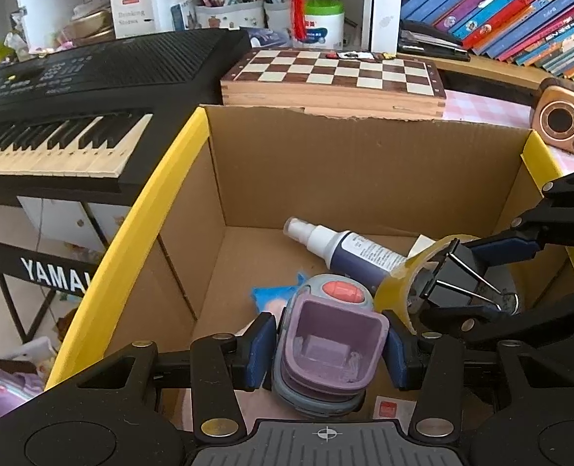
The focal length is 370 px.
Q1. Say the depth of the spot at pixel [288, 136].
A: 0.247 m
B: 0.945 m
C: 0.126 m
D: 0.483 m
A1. A

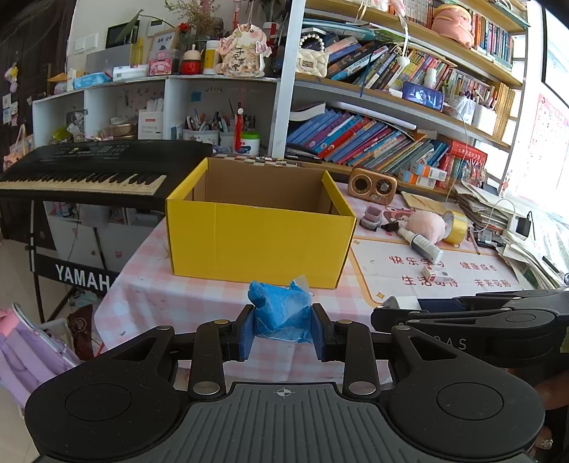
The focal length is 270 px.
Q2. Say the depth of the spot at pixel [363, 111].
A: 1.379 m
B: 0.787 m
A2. B

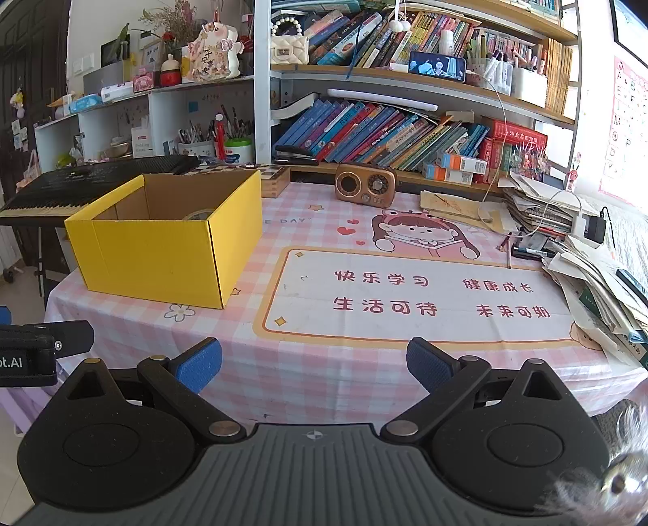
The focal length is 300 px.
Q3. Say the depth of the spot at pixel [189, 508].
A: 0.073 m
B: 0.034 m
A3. B

